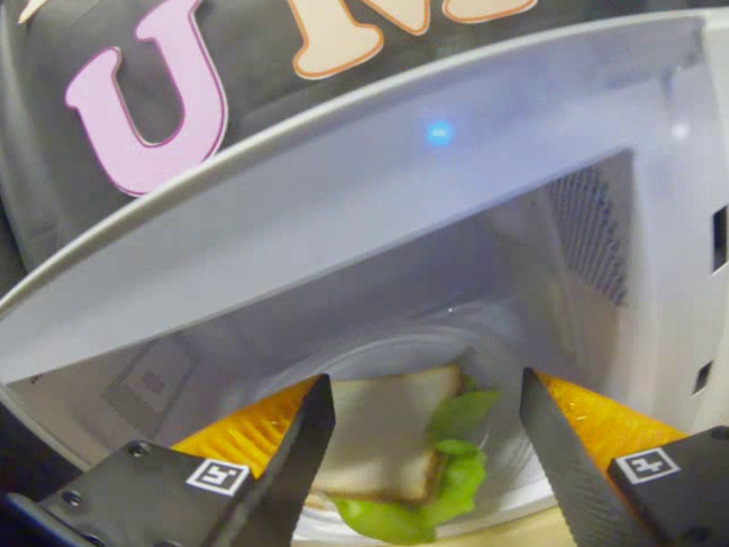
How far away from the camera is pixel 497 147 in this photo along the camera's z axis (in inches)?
2.56

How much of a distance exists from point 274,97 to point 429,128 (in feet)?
1.463

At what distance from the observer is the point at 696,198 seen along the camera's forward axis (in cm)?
7.0

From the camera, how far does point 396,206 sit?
7.1cm

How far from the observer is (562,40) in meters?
0.051

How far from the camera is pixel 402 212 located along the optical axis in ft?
0.235

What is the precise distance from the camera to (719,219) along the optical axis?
0.071m

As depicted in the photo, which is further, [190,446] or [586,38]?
[190,446]

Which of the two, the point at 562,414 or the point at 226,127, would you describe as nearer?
the point at 562,414

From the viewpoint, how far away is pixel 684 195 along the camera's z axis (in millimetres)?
70

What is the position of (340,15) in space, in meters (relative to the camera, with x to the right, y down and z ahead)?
(-0.048, -0.378, 0.369)

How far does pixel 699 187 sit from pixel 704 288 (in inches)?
1.74

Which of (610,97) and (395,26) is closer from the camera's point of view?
(610,97)

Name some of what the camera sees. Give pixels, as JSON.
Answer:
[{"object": "glass turntable", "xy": [533, 482]}]

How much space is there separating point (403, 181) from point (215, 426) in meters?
0.105

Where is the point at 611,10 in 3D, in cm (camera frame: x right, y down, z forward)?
(38.2, -46.9, 33.5)

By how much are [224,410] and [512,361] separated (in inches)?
9.29

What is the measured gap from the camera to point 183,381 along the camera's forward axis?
26.3cm
